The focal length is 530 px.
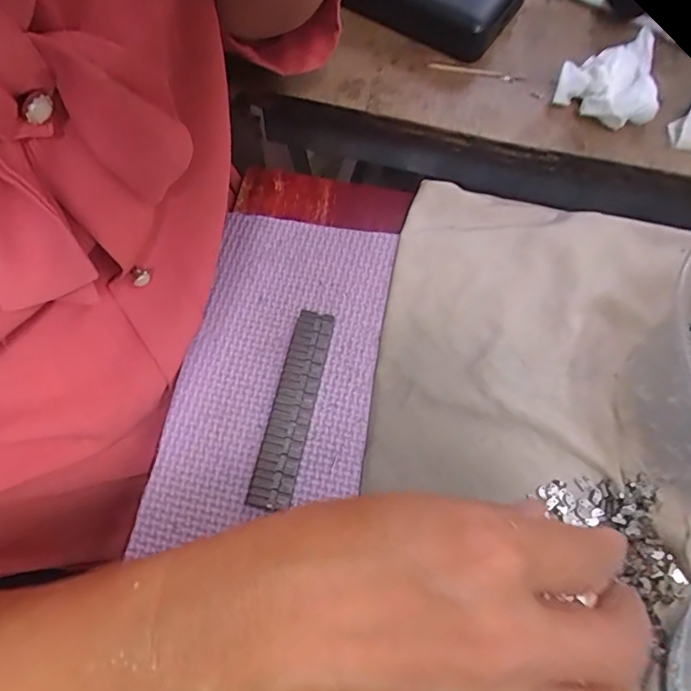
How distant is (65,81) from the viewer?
0.172 meters

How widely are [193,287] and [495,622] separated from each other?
193 mm

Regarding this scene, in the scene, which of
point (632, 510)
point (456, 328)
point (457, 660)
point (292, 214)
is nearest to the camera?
point (457, 660)

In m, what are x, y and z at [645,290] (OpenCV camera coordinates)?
(0.160, -0.029, 0.282)

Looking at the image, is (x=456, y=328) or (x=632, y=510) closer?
(x=632, y=510)

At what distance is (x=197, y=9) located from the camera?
0.676ft

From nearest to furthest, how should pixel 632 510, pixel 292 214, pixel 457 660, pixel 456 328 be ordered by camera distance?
1. pixel 457 660
2. pixel 632 510
3. pixel 456 328
4. pixel 292 214

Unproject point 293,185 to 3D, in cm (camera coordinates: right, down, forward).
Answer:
(-3.2, -9.8, 32.4)

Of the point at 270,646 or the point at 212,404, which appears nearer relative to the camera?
the point at 270,646

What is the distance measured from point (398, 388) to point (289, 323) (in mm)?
67

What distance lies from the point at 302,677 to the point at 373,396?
0.478 feet

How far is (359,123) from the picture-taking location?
313mm

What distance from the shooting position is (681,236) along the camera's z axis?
0.934 ft

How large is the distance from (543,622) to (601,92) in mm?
271

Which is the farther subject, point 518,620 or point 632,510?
point 632,510

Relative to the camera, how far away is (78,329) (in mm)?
244

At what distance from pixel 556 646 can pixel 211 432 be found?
0.171 m

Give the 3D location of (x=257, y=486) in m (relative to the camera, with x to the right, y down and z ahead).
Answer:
(-0.039, 0.063, 0.236)

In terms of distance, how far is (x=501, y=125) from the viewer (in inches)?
11.68

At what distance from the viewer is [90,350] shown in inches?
9.77

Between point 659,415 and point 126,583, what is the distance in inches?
9.59

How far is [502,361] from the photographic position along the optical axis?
10.55 inches

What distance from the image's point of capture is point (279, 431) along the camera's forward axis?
0.247 m
